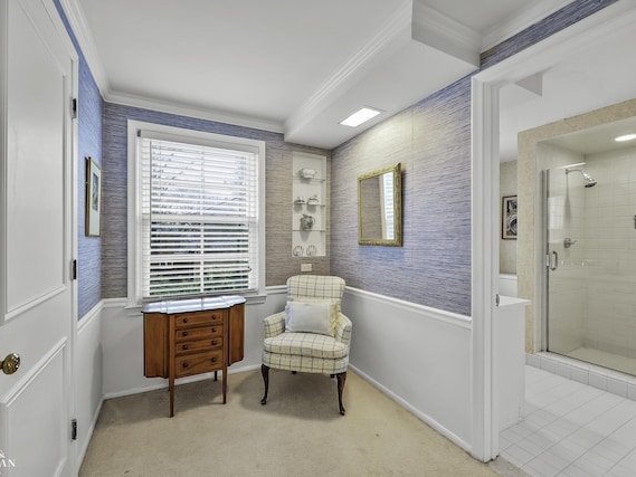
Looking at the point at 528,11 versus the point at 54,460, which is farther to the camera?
the point at 528,11

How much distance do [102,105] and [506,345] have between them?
11.7ft

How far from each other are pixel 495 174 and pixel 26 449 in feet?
8.48

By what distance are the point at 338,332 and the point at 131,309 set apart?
176 centimetres

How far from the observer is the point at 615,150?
3.34 metres

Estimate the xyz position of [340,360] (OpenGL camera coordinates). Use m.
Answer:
(0.16, -0.94, -2.31)

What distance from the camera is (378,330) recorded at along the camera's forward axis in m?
2.70

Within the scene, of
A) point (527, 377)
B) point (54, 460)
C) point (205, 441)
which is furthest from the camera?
point (527, 377)

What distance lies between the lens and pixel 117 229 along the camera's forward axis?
2.37 metres

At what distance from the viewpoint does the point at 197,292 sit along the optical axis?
2716 millimetres

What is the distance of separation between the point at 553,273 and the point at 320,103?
3.10 metres

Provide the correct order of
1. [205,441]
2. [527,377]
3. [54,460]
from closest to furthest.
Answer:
[54,460]
[205,441]
[527,377]

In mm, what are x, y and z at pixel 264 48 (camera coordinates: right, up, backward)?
(-349, 1216, -1890)

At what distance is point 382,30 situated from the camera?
1.74m

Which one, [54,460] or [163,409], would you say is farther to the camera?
[163,409]

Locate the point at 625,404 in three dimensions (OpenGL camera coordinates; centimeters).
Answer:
(246, -134, -253)

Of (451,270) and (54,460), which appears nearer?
(54,460)

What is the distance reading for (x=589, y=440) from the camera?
81.0 inches

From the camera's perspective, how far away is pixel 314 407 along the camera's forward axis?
2323mm

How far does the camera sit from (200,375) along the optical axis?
8.98ft

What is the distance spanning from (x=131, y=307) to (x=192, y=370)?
77 cm

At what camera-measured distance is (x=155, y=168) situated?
8.41 ft

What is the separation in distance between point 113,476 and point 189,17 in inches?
102
